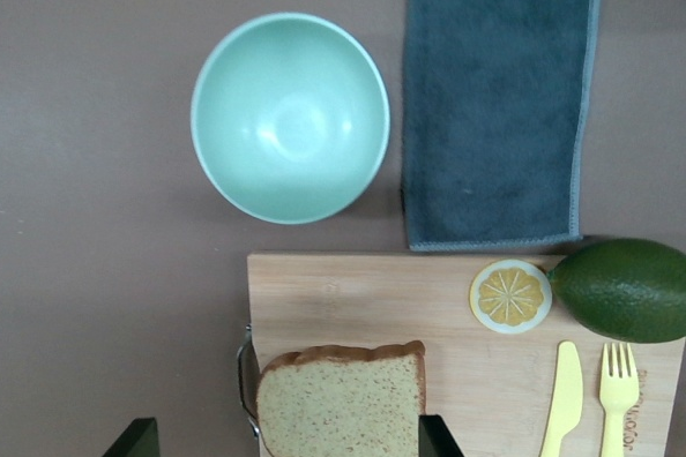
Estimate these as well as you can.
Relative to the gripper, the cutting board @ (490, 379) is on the right.
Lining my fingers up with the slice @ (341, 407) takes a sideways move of 3 centimetres right.
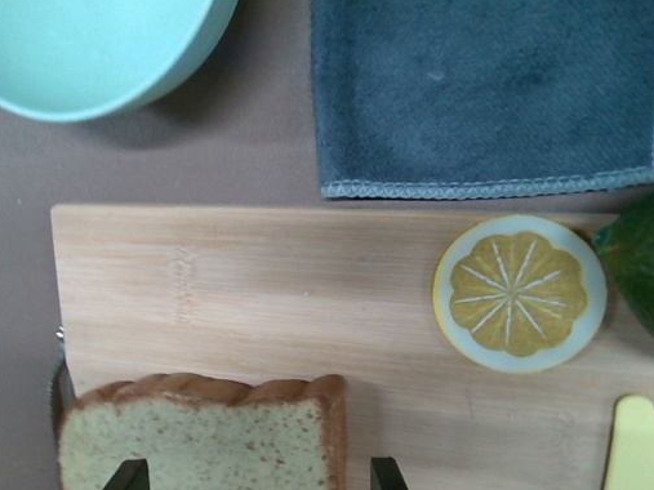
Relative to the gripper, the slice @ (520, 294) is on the right.
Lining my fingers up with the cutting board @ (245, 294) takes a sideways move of 1 centimetre left.
